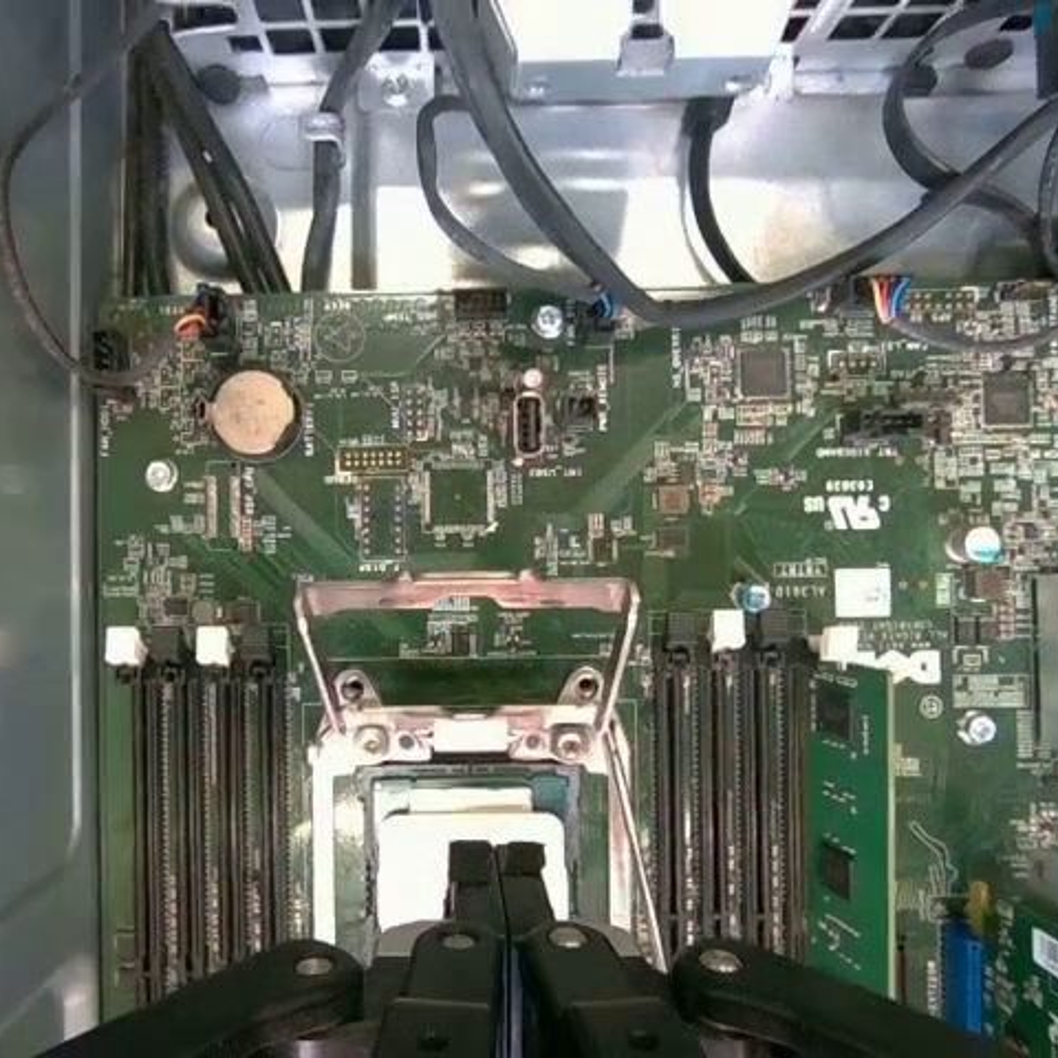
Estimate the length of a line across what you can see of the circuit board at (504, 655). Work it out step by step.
Physical size: about 21.6 cm
Edges: (106, 655), (1034, 655)
Size in the image = 1034 - 106 = 928 px
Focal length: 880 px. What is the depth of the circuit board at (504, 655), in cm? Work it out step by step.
Depth = focal length * physical size / size in the image = 880 * 21.6 / 928 = 20.5 cm
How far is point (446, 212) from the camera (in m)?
0.162
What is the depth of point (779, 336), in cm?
21.0
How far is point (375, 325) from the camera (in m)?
0.212
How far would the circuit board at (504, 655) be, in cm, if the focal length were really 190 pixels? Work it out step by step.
Depth = focal length * physical size / size in the image = 190 * 21.6 / 928 = 4.4 cm
